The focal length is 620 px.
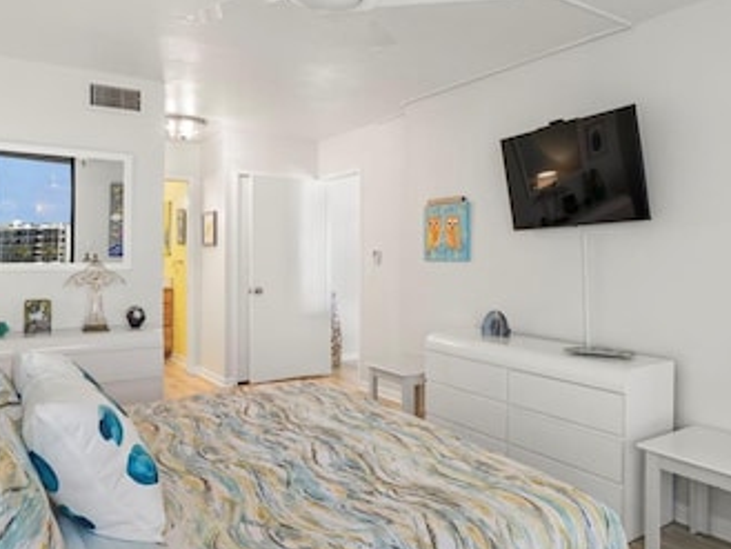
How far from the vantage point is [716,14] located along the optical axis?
2.71 metres

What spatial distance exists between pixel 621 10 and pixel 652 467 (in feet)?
7.20

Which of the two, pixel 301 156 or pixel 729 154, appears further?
pixel 301 156

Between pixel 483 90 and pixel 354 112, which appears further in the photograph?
pixel 354 112

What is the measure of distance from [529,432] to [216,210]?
4.33 metres

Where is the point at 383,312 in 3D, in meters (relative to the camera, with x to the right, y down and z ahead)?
(0.20, 0.34, 5.68)

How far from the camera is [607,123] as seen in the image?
304 cm

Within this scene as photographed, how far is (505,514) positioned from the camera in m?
1.62

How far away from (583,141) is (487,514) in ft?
7.41

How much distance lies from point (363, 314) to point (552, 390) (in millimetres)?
3091

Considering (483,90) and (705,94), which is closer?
(705,94)

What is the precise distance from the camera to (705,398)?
2.82 meters

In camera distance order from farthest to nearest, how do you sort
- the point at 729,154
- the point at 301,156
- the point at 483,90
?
the point at 301,156, the point at 483,90, the point at 729,154

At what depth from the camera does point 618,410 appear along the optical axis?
2731mm

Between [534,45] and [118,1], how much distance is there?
215 centimetres

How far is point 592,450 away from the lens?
2.85 metres

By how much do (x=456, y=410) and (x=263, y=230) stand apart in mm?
3304

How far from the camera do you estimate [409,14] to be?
10.3ft

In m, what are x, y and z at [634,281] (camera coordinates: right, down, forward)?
(1.46, 0.04, 3.18)

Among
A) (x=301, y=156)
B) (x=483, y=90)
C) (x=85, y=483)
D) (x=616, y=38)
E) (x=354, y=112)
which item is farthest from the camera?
(x=301, y=156)

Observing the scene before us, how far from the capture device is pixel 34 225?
424cm

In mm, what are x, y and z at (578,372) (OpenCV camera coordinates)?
(1050, 477, 2915)

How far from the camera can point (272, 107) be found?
16.9 ft
